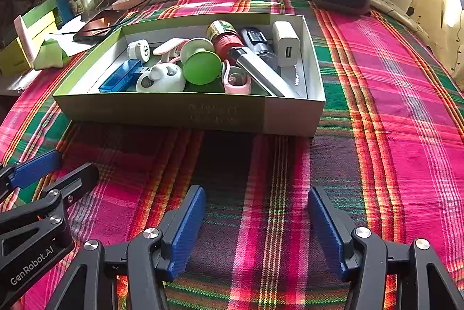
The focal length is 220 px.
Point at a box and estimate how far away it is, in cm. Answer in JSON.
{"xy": [77, 96], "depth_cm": 13.2}
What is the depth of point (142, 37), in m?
0.236
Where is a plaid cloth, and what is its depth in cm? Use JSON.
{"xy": [400, 151], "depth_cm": 14.0}
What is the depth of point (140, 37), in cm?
23.6
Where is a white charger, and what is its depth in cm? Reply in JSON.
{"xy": [286, 40], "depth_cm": 17.8}
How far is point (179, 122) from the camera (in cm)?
14.9
